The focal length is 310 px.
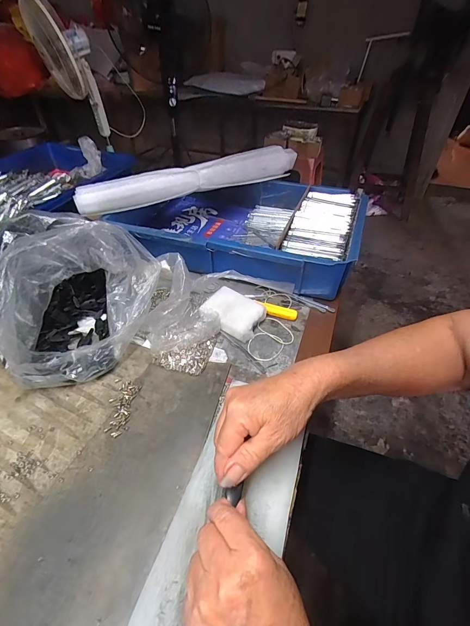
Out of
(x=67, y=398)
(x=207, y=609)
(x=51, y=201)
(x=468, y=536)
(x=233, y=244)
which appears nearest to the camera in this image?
(x=207, y=609)

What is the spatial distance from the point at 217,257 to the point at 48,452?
334 millimetres

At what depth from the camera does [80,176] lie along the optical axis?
2.114ft

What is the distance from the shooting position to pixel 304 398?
0.874 feet

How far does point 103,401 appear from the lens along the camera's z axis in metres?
0.362

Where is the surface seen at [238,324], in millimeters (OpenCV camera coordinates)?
(5, 16, 427)

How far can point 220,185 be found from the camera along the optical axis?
600 millimetres

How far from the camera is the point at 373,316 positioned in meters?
1.340

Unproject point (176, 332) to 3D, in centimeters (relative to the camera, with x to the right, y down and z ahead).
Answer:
(-8.0, 2.6, 42.6)

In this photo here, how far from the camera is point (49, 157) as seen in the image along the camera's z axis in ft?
2.644

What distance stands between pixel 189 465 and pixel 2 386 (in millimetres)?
252

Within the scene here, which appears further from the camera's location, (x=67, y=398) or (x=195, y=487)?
(x=67, y=398)

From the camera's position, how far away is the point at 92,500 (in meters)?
0.286

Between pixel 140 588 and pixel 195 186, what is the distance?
559 millimetres

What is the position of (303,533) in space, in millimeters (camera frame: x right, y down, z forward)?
(82, 263, 373)

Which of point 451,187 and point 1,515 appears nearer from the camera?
point 1,515

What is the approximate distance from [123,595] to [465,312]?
1.283 feet

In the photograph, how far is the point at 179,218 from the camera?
67.6 cm

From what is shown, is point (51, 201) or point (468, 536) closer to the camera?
point (468, 536)

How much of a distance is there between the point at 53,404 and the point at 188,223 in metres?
0.445

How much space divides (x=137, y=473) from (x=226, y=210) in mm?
561

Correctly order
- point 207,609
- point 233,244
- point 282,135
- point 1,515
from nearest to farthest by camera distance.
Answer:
point 207,609 → point 1,515 → point 233,244 → point 282,135

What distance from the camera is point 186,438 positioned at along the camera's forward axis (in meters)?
0.328
